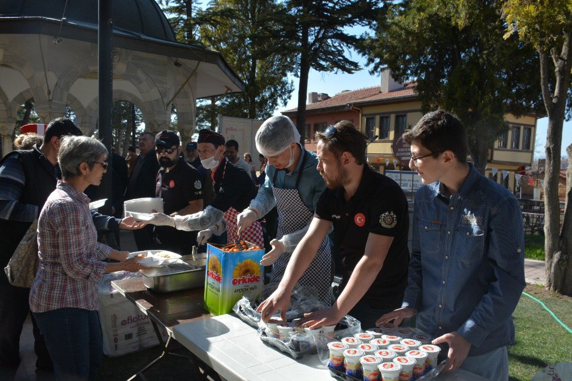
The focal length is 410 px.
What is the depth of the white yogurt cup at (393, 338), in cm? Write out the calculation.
Edges: (381, 336), (401, 340)
Physical size ≈ 7.2 cm
Size in pixels = √((401 - 381)² + (340 - 336)²) = 20 px
Distance from the camera = focal length × physical size / size in pixels = 410 × 7.2 / 20 = 147.6 cm
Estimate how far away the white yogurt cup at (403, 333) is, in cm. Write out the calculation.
Edges: (394, 332), (413, 333)
Physical size ≈ 7.3 cm
Size in pixels = √((413 - 394)² + (333 - 332)²) = 19 px
Distance from the camera = focal length × physical size / size in pixels = 410 × 7.3 / 19 = 157.5 cm
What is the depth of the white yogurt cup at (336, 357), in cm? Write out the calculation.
Edges: (337, 341), (337, 370)
Physical size ≈ 9.8 cm
Size in pixels = 370 - 341 = 29 px
Distance from the camera = focal length × physical size / size in pixels = 410 × 9.8 / 29 = 138.6 cm
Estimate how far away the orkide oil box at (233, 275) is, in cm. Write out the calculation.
Edges: (215, 245), (215, 316)
Physical size ≈ 34.7 cm
Size in pixels = 316 - 245 = 71 px
Distance from the camera = focal length × physical size / size in pixels = 410 × 34.7 / 71 = 200.4 cm
